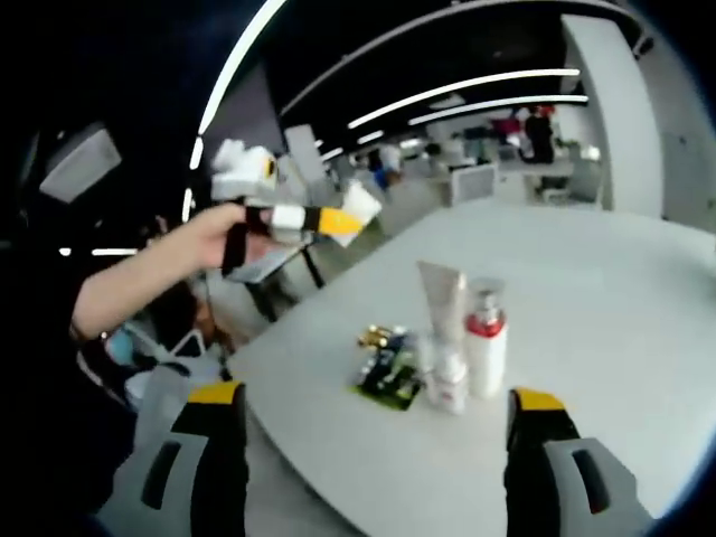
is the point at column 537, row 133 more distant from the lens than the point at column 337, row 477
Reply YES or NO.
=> YES
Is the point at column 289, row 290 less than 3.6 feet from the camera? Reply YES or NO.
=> NO
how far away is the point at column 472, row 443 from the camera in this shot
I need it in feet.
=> 0.7
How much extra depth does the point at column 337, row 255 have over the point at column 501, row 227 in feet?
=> 8.2
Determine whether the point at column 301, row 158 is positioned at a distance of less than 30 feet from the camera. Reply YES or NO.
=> YES
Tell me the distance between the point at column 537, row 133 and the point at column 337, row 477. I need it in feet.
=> 14.3
